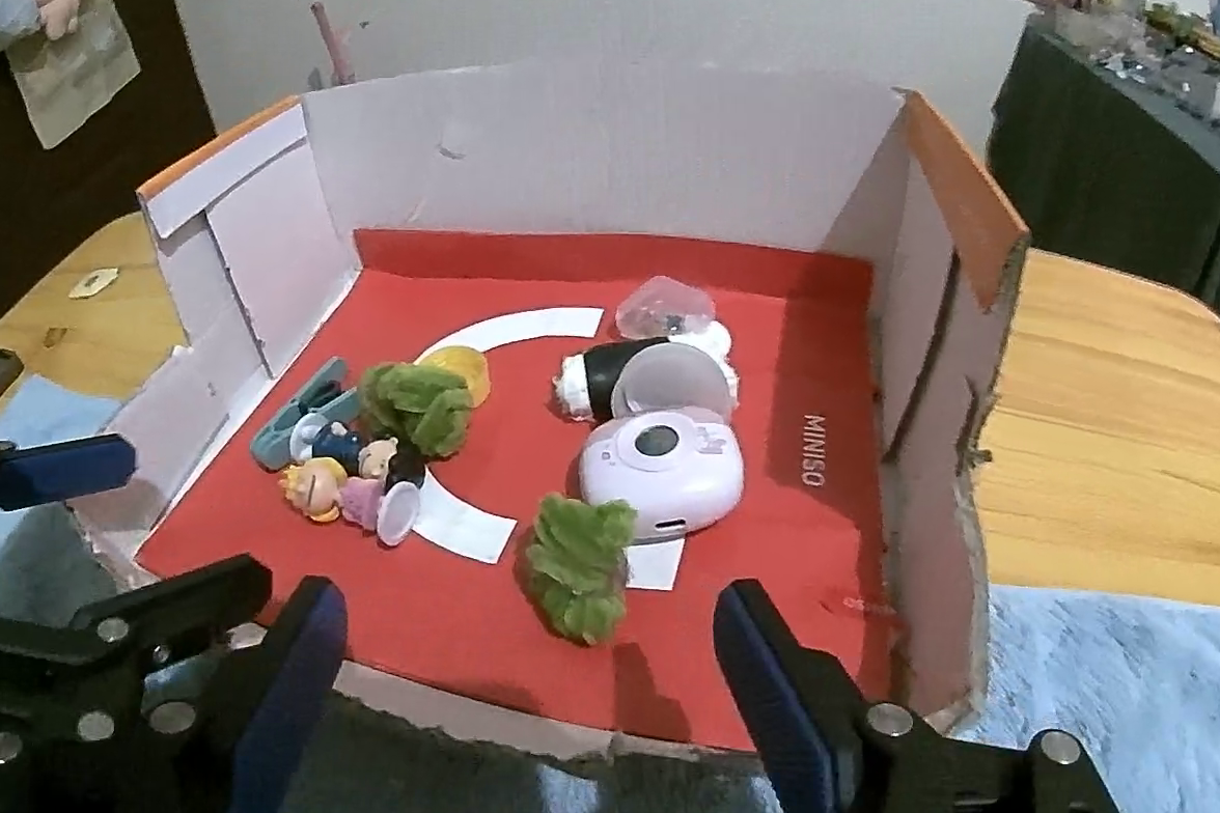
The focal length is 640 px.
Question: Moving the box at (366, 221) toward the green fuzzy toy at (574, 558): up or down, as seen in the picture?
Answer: down

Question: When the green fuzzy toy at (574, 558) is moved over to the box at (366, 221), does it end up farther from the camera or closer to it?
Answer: farther

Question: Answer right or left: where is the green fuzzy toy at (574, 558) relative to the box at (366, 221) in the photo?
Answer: right

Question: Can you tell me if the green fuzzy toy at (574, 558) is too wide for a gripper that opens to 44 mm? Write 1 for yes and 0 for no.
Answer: 0

